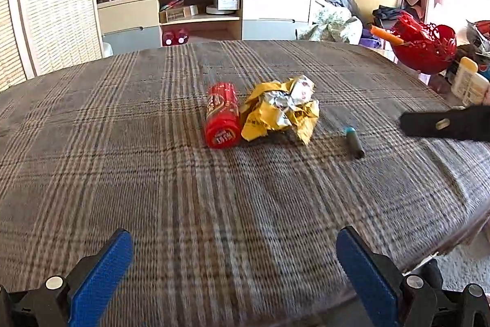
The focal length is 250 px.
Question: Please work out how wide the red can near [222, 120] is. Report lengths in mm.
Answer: 32

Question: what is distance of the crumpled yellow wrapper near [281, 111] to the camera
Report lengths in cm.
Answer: 22.6

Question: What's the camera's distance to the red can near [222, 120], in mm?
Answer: 233

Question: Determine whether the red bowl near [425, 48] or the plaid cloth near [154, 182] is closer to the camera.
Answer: plaid cloth

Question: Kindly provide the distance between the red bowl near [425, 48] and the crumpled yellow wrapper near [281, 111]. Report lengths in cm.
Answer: 51.6

